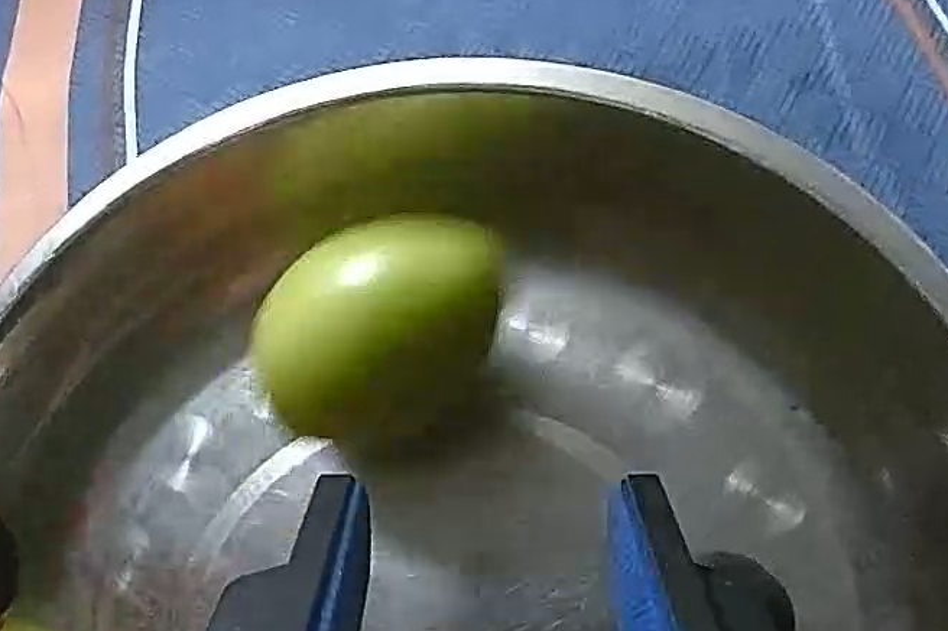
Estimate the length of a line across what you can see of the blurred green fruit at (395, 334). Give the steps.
Real size ~ 4.4 cm
Endpoints: (259, 307), (491, 354)
Size in the image = sqrt((491 - 259)**2 + (354 - 307)**2) = 237 px
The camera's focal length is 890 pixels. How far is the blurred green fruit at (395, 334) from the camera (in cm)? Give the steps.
Depth = focal length * real size / size in the image = 890 * 4.4 / 237 = 16.5 cm
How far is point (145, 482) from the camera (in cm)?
18.5
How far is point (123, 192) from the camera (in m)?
0.176
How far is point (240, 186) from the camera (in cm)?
18.1
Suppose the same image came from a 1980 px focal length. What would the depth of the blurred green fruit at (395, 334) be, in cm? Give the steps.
Depth = focal length * real size / size in the image = 1980 * 4.4 / 237 = 36.8 cm
